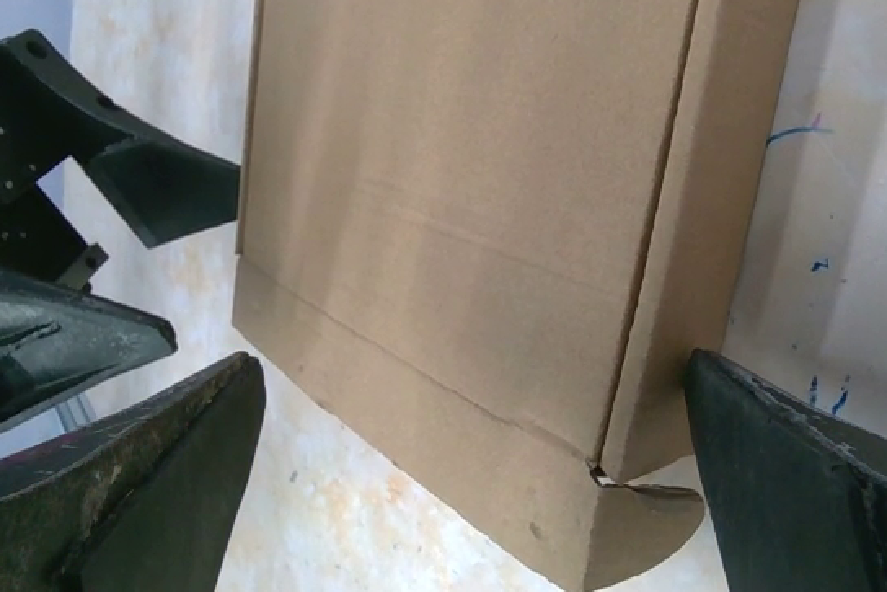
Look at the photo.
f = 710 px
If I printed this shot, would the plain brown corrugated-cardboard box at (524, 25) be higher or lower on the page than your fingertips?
Higher

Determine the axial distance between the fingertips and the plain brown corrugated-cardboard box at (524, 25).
6.4 cm

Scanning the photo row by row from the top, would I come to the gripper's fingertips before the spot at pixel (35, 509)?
Yes

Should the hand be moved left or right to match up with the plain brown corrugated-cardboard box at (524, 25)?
Right

